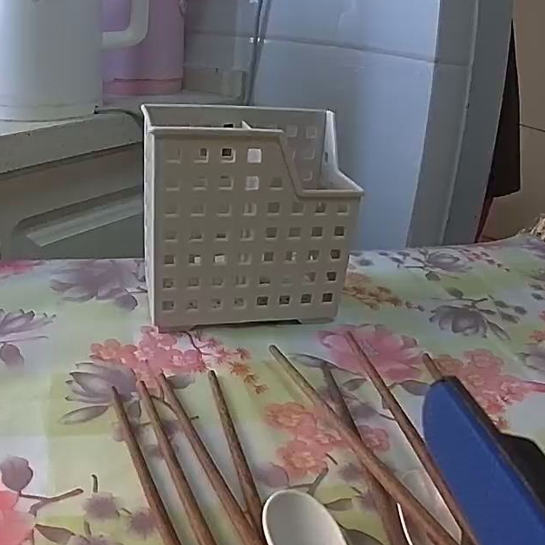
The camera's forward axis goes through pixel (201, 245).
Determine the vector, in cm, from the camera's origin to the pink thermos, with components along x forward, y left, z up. (75.2, 5.4, 33.6)
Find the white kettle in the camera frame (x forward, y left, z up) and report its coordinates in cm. (54.5, 17.1, 25.2)
